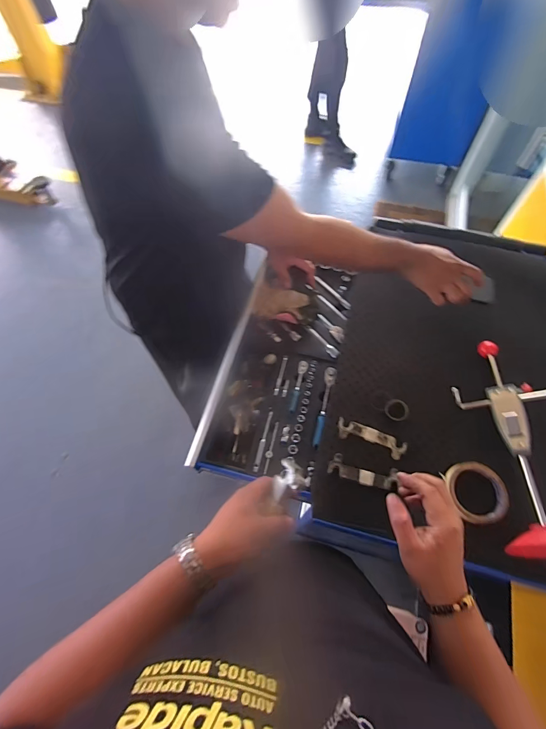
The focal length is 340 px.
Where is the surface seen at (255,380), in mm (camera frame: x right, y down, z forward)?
(-38, 36, 777)

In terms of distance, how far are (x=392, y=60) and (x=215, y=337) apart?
6.922 ft

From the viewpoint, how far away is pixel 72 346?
77.87 inches

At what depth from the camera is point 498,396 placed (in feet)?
1.951

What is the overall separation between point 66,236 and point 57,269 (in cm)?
23.8

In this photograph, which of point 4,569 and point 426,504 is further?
point 4,569

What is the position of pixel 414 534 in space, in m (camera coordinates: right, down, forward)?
(0.166, 0.200, 0.405)

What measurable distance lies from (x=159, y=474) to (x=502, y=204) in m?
2.313

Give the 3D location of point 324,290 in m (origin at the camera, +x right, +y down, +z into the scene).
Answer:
(0.127, -0.185, 0.859)

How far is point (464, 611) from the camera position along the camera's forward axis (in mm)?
382

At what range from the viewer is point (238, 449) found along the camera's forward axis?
27.57 inches

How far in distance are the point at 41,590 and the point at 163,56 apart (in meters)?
2.363

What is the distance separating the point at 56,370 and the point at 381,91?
2.525 meters

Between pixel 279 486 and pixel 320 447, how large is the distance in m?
0.217

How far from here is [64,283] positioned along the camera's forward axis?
2035 mm

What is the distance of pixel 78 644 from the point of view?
0.343 meters

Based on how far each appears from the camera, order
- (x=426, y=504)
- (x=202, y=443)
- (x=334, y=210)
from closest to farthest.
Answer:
(x=426, y=504) → (x=202, y=443) → (x=334, y=210)

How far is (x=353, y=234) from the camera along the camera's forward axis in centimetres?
61.1

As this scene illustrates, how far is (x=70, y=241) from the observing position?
211.3 cm

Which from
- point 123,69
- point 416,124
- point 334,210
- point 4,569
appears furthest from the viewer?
point 334,210

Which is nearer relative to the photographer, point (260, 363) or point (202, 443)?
point (202, 443)

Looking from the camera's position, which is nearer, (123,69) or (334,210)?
(123,69)

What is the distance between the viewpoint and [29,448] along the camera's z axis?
5.881ft
